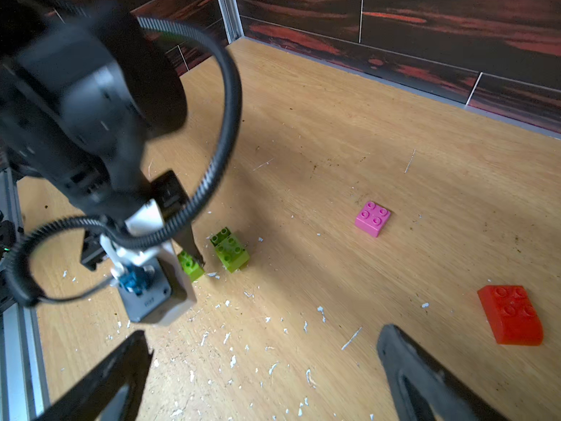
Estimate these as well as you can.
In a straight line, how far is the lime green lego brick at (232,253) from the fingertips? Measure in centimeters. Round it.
Around 22 cm
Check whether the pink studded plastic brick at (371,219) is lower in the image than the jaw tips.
No
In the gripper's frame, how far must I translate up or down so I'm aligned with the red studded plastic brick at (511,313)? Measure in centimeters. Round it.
10 cm down
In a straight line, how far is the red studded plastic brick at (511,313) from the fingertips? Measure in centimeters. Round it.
Around 27 cm
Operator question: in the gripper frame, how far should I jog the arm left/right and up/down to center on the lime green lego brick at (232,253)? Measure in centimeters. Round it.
3 cm to the left, 11 cm down
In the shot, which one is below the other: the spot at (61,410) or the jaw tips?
The spot at (61,410)
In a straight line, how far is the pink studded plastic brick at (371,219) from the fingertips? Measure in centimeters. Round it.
Around 26 cm
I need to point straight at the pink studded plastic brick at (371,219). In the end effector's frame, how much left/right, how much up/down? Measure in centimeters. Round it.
14 cm to the right, 7 cm down
